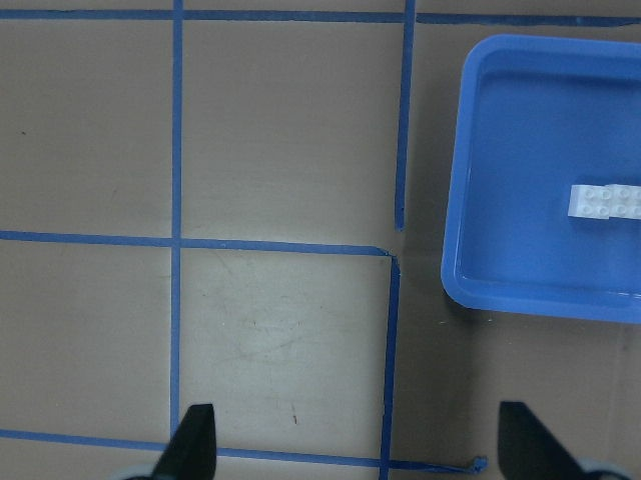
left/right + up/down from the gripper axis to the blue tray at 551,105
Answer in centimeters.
21.7 cm right / 16.0 cm up
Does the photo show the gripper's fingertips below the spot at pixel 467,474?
No
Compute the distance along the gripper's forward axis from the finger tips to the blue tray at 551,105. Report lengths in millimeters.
Approximately 333 mm
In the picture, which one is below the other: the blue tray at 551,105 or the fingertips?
The fingertips
